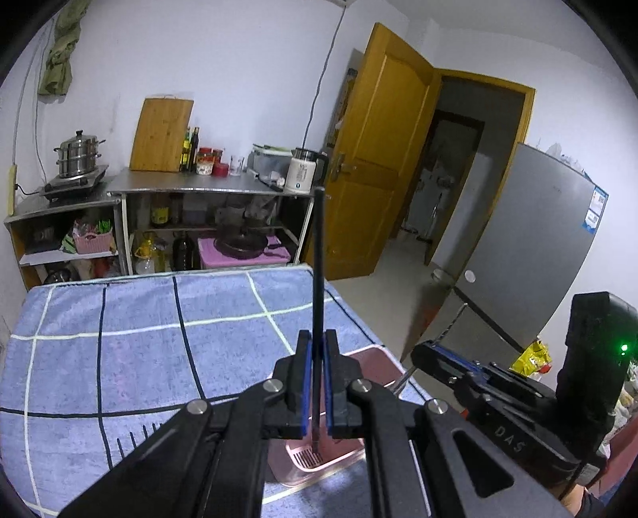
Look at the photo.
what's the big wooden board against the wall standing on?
the metal counter

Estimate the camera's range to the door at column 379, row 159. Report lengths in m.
About 1.52 m

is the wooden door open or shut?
open

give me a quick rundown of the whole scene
A room with white walls and kitchen counters at the back, holding a steel pot, a wooden board, bottles and a kettle. A blue checked cloth covers the surface in front, with a pink bin on it and black gripper parts over it. On the right are a wooden door and a grey fridge that looks tilted in the frame.

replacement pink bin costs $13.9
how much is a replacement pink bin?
$13.9

